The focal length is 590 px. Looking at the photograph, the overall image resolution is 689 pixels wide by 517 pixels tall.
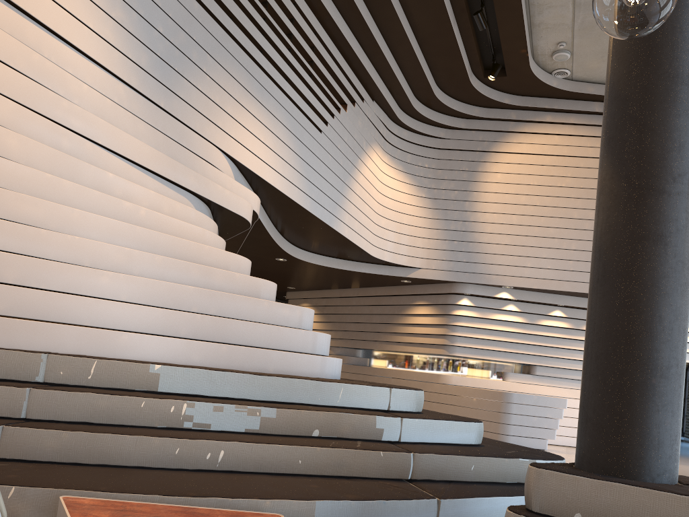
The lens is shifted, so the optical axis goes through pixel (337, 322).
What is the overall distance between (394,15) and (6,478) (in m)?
7.22

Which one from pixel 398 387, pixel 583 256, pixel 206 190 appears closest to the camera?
pixel 398 387

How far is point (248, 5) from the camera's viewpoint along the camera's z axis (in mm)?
5733

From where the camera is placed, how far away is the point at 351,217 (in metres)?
8.75

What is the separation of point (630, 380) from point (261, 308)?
2.66 m

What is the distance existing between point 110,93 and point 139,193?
707 millimetres

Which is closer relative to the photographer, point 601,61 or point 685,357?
point 685,357

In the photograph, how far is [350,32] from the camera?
25.5 feet

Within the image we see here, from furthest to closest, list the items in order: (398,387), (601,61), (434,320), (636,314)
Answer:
(434,320), (601,61), (398,387), (636,314)

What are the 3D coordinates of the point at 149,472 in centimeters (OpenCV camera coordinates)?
(-96, 76, 301)

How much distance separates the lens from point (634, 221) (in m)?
2.32

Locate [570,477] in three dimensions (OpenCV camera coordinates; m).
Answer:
(0.87, 0.58, 2.22)

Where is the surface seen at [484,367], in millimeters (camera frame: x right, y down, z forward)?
(2816, 851, 11352)

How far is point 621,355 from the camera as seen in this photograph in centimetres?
229

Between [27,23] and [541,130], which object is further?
[541,130]

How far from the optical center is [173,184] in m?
4.84

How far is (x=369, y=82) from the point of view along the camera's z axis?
877 cm

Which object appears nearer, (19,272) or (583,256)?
(19,272)

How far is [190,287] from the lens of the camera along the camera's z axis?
3970 mm

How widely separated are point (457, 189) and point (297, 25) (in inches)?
179

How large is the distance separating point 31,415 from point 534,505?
97.7 inches

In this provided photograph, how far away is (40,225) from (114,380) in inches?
40.7

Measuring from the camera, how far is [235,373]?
12.0 feet
